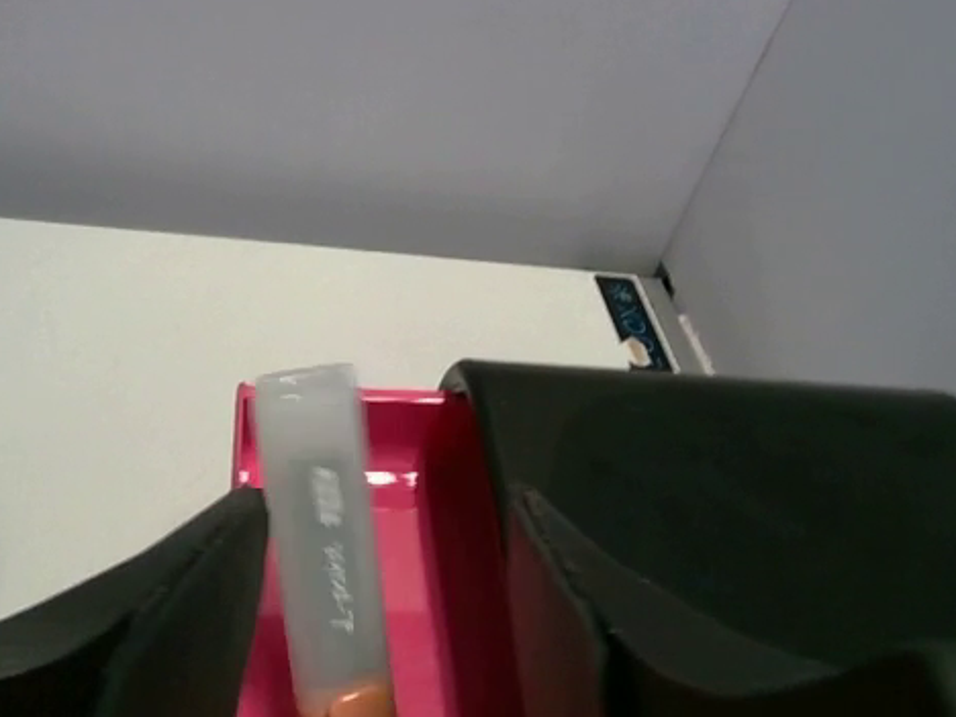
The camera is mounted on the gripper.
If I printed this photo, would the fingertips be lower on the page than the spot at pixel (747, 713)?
No.
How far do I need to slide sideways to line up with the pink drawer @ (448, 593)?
Right 15 mm.
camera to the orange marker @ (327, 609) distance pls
Around 169 mm.
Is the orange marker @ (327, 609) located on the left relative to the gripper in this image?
Yes.
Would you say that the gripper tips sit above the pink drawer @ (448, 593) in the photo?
Yes.
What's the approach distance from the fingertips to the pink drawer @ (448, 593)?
Around 31 mm.
